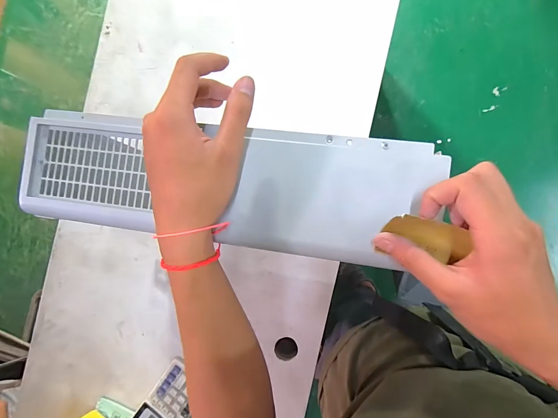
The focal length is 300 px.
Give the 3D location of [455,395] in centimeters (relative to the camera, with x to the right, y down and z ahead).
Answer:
(17.9, 19.1, 30.9)

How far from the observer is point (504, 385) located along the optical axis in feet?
1.04

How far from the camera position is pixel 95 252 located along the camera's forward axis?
653 millimetres

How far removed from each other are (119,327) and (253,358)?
18.12 inches

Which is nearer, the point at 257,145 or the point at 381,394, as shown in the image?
the point at 257,145

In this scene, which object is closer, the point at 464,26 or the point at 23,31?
the point at 464,26

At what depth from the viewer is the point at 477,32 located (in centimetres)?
133.2

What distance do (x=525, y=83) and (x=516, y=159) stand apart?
31.2 centimetres

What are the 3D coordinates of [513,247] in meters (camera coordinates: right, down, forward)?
(0.153, 0.026, 0.201)

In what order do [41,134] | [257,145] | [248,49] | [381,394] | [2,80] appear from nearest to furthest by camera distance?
[257,145]
[41,134]
[381,394]
[248,49]
[2,80]

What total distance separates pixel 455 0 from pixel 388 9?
1098 mm

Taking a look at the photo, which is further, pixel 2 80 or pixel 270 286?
pixel 2 80

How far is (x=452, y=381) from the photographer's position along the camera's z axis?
1.087ft

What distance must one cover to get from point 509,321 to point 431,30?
60.24 inches

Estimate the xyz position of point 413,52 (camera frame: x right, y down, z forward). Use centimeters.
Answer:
(59.5, -69.3, 136.7)

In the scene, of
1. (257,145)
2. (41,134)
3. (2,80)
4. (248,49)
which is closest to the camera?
(257,145)

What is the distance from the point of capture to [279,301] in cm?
59.2

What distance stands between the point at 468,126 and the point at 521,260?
54.03 inches

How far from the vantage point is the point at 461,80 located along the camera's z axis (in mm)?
1343

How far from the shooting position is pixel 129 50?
65.4 cm

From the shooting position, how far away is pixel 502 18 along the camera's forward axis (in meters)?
1.32

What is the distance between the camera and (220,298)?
280mm

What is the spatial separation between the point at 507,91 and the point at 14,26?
2.56 meters
